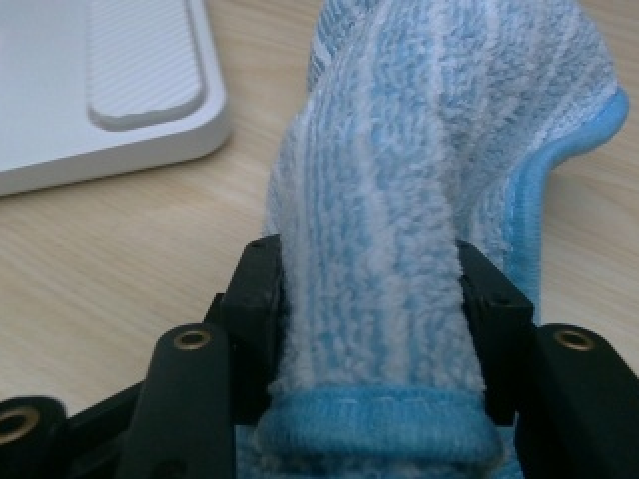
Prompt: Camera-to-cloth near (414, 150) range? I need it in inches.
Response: 3

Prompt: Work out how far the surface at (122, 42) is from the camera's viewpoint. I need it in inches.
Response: 6

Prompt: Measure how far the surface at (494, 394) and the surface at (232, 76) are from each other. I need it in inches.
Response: 6

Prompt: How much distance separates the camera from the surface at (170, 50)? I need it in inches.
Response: 6

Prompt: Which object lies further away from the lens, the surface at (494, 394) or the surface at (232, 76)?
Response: surface at (232, 76)

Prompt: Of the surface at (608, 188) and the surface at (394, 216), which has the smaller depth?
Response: surface at (394, 216)

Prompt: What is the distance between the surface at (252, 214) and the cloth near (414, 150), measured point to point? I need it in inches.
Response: 3

